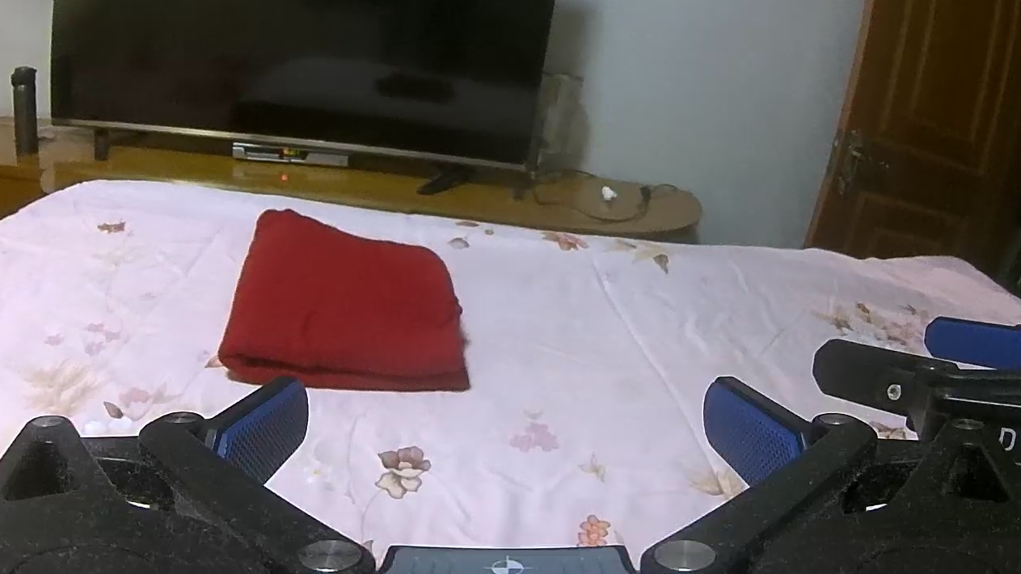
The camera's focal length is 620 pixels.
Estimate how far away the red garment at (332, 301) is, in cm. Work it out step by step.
Real size ≈ 24.8 cm
Endpoints: (233, 293), (461, 312)
Apparent size = √((461 − 233)² + (312 − 293)²) = 229 px
Depth = focal length × real size ÷ apparent size = 620 × 24.8 ÷ 229 = 67.1 cm
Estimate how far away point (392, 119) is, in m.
1.34
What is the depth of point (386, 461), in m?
0.46
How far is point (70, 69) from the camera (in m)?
1.19
